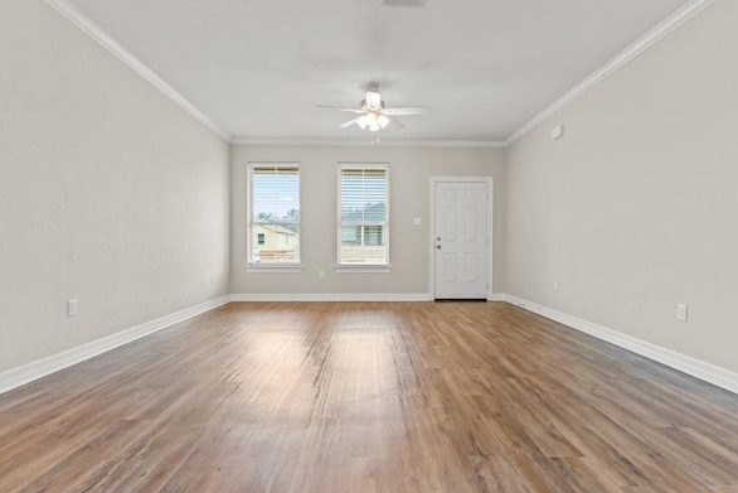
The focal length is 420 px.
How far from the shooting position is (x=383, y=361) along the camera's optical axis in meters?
3.33

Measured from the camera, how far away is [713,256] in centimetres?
282

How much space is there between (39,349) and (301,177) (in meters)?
4.83

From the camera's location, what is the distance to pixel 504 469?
65.9 inches

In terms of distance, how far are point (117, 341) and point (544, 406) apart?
3.64m

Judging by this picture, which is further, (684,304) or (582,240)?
(582,240)

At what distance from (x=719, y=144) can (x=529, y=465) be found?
2580mm

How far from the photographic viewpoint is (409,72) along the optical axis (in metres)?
4.37

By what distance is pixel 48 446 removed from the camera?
1.92 meters

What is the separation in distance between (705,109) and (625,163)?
95cm

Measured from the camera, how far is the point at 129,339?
13.4 feet

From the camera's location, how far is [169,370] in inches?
123

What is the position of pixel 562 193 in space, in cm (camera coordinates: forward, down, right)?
(517, -66, 241)

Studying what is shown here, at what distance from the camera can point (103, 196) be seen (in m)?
3.74

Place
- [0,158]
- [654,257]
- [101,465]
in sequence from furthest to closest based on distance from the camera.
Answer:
[654,257] → [0,158] → [101,465]

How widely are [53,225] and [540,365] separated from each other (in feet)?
12.4

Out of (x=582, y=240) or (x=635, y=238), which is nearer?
(x=635, y=238)

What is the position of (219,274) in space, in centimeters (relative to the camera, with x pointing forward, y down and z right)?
(674, 44, -236)

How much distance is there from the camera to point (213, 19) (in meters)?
3.42

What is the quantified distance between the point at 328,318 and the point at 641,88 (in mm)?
4129

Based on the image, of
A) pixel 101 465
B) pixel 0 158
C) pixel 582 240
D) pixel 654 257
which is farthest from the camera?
pixel 582 240

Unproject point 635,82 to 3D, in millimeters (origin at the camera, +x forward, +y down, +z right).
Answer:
(3707, -1467, 2388)

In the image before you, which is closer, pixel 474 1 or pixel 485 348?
pixel 474 1
